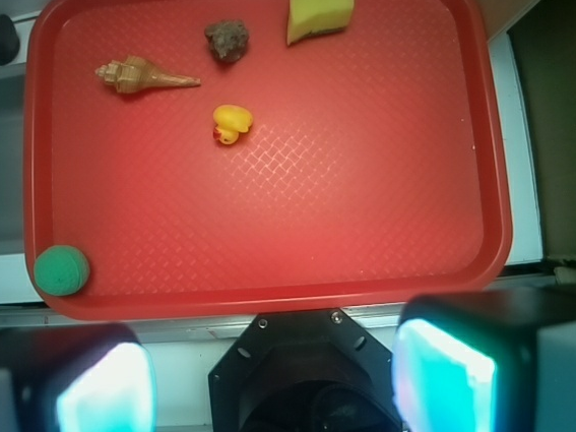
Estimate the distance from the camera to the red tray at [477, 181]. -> 29.8 cm
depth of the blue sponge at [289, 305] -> I don't see the blue sponge anywhere in the frame.
